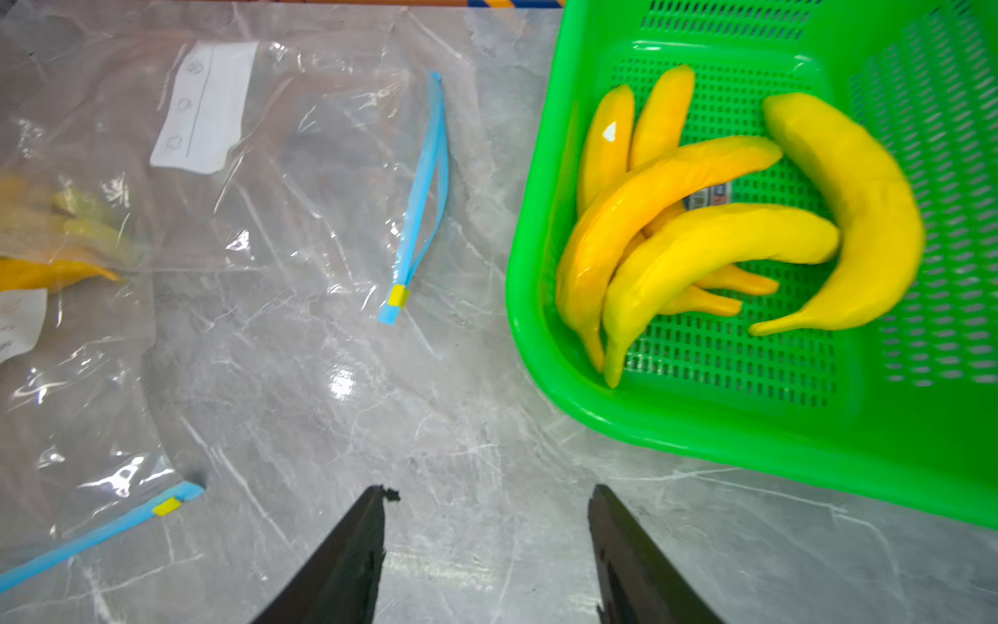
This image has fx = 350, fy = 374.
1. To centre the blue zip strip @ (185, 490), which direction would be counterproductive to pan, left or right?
right
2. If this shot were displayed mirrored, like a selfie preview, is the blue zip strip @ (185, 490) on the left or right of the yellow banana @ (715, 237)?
right
